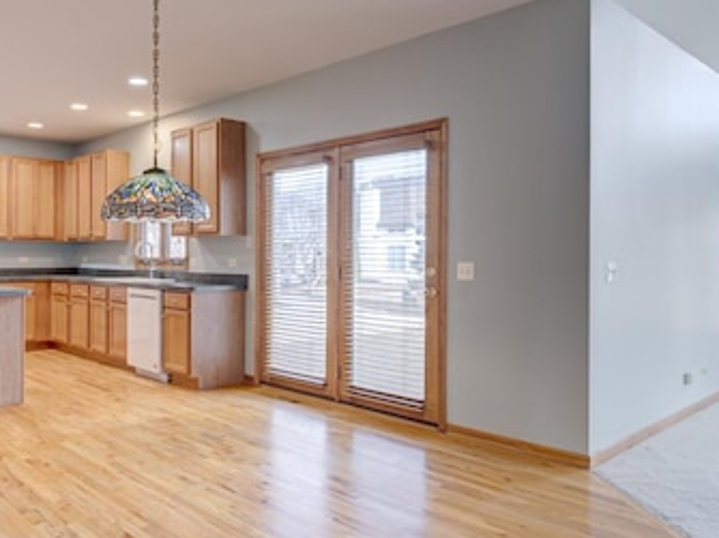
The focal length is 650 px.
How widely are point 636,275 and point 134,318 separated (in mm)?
4367

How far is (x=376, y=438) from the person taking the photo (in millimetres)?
4386

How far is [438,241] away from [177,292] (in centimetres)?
251

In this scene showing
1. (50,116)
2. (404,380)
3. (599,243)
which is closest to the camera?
(599,243)

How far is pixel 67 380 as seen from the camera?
585cm

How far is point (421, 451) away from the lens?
13.6 ft

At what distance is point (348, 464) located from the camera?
382 cm

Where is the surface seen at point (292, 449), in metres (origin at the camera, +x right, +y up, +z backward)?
(-0.43, -1.12, -4.05)

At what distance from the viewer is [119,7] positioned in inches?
150

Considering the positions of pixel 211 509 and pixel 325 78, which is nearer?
pixel 211 509

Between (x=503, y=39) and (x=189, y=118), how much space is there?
11.3 feet

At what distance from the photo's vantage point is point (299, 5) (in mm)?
3996

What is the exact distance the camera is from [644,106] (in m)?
4.66

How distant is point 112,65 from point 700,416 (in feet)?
17.2

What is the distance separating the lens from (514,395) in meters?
4.24

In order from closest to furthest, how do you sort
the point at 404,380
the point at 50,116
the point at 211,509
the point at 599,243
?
the point at 211,509 → the point at 599,243 → the point at 404,380 → the point at 50,116

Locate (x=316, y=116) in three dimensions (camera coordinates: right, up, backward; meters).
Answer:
(-0.38, 1.26, -5.39)

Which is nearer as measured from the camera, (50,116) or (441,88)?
(441,88)

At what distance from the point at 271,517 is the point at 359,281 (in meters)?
2.40

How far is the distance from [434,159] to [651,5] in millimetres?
1618

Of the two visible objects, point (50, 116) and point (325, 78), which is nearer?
point (325, 78)

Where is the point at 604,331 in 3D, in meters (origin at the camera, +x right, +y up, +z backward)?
(1.39, -0.36, -4.11)

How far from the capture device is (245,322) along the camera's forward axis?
600cm
